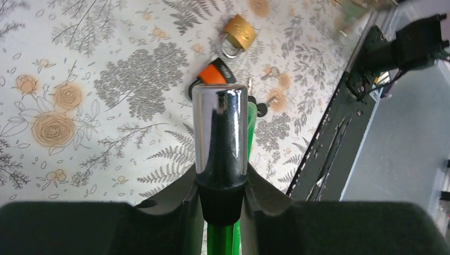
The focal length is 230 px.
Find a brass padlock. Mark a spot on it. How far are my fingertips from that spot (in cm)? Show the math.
Where the fingertips would meet: at (222, 158), depth ≈ 14.9 cm
Brass padlock: at (239, 33), depth ≈ 35.8 cm
Ahead = object depth - fingertip depth = 35.8 - 14.9 = 20.9 cm
Right of the fingertips ≈ 2.3 cm
Down from the fingertips ≈ -17.1 cm
Distance = √(ahead² + right² + down²) = √(20.9² + 2.3² + (-17.1)²) = 27.1 cm
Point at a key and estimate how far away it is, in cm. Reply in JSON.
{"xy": [274, 74], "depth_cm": 40.8}
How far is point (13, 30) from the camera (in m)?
0.245
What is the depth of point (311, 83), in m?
0.450
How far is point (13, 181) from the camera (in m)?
0.237
